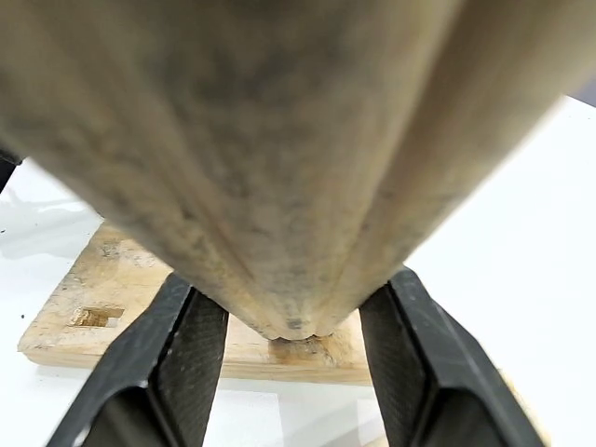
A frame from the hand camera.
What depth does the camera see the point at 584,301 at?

Estimated at 16.7 cm.

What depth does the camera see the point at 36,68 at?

Estimated at 3.0 cm.

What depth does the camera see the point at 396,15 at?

Estimated at 3.0 cm.

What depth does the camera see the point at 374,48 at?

Estimated at 3.0 cm.

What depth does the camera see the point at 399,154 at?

Estimated at 4.1 cm.

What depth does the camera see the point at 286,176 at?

Estimated at 4.2 cm.

